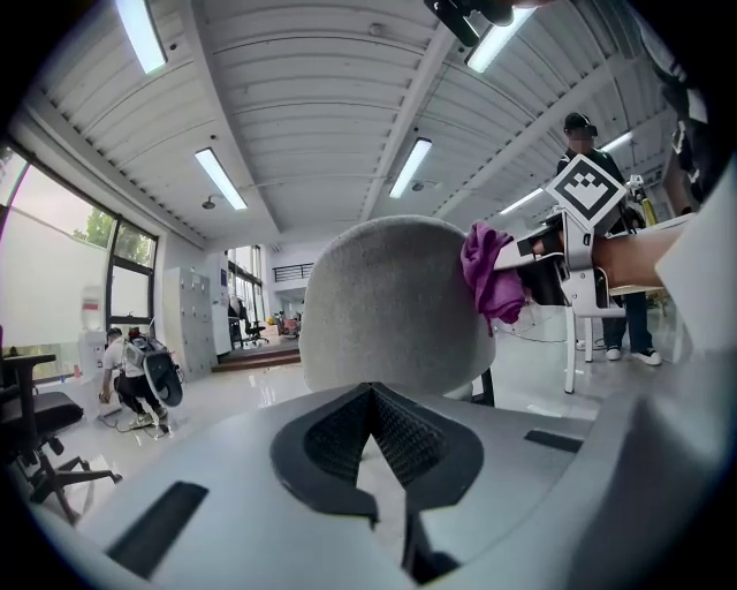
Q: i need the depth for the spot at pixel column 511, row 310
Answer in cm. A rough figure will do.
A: 20 centimeters
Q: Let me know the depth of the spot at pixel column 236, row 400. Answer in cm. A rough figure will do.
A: 146 centimeters
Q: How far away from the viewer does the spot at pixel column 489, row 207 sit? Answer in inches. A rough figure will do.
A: 157 inches
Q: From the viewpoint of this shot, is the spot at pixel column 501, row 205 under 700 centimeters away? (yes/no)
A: yes
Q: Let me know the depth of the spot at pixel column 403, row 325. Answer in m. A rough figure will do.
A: 0.23 meters
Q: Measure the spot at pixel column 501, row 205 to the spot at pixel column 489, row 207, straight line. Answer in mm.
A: 366 millimeters
